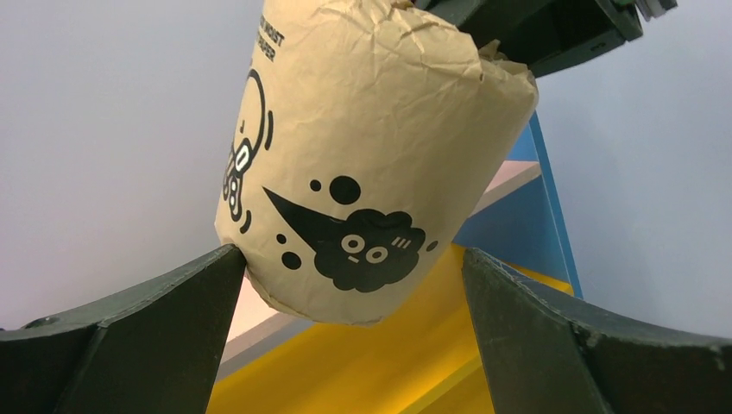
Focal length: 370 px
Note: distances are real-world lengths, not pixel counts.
Measured point to point, pixel [205, 72] and pixel [576, 93] are 54 centimetres apart.
The extra depth of pixel [195, 173] over pixel [230, 228] is 45 centimetres.
For pixel [415, 135] versus pixel [576, 93], the deeper object is pixel [576, 93].
